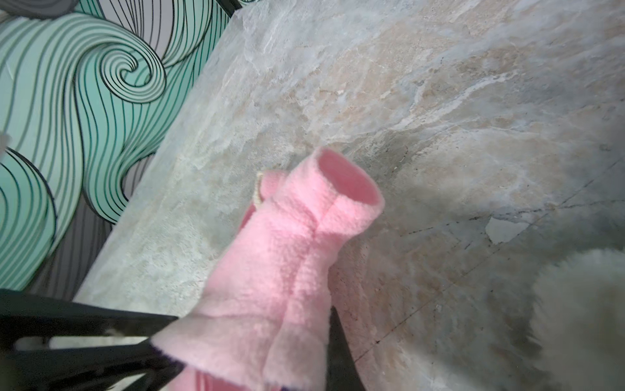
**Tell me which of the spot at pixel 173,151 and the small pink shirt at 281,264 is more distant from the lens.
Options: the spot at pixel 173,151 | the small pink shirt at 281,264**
the spot at pixel 173,151

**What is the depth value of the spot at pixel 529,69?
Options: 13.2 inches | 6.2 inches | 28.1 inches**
6.2 inches

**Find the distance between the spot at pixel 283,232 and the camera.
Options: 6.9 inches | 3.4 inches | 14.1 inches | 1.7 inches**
3.4 inches

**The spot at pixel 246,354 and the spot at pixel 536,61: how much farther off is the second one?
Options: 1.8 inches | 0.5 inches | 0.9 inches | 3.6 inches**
3.6 inches

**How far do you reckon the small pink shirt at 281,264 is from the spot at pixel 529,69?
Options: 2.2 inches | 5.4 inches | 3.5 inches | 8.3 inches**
8.3 inches

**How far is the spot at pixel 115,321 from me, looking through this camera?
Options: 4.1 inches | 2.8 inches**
4.1 inches

